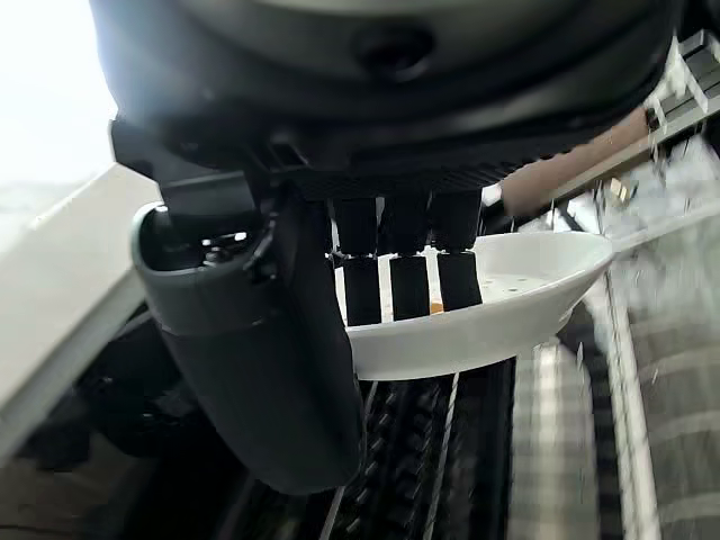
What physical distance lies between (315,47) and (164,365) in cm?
17.6

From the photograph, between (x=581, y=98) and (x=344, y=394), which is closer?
(x=581, y=98)

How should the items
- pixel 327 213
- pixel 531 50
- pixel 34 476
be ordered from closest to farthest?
pixel 531 50 < pixel 327 213 < pixel 34 476

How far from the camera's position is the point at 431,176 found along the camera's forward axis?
0.071 m

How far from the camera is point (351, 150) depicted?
0.050 meters

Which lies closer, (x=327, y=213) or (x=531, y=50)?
(x=531, y=50)

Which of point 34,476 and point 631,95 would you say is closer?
point 631,95

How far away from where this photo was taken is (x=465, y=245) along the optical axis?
12.8 cm

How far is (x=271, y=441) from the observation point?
0.067 meters

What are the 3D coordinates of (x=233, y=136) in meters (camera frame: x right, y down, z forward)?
(-0.018, -0.021, 0.048)

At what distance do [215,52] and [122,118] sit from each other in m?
0.021

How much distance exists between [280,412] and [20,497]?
0.516 ft

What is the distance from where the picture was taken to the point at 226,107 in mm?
44

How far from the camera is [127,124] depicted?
0.051 m

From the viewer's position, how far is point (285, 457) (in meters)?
0.070

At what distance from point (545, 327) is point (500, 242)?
132 mm

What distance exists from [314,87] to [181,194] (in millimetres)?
27

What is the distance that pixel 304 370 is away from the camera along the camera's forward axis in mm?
60

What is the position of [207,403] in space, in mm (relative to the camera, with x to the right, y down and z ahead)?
(-28, 22, 62)

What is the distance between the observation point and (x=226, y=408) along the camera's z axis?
0.062 meters

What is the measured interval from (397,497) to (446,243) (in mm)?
222

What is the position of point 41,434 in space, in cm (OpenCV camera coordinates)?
(-13.0, 6.1, 13.7)

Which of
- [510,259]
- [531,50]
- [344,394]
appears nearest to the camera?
[531,50]
